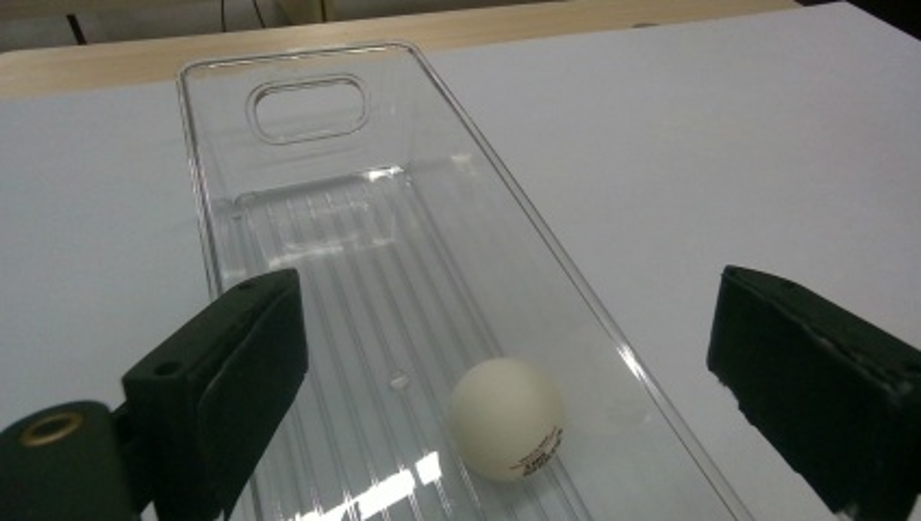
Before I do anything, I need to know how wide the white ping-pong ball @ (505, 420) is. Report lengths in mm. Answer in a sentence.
A gripper closing on the white ping-pong ball @ (505, 420) needs an opening of about 37 millimeters.
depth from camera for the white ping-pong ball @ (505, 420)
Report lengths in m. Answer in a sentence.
The depth of the white ping-pong ball @ (505, 420) is 0.147 meters.
